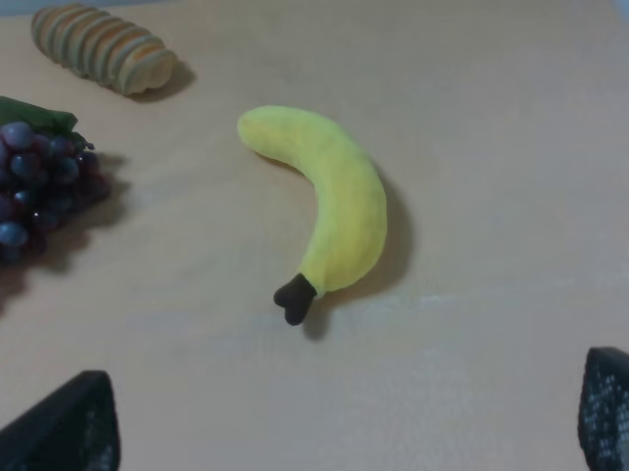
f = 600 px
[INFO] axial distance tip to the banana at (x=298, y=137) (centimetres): 32.5
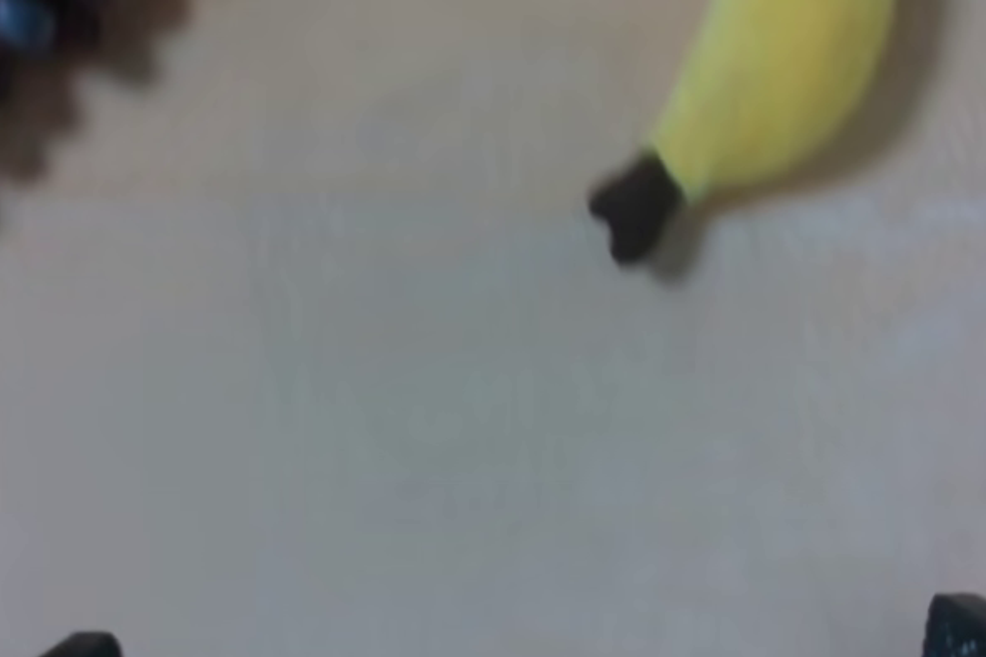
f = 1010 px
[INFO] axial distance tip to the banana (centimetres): 17.6
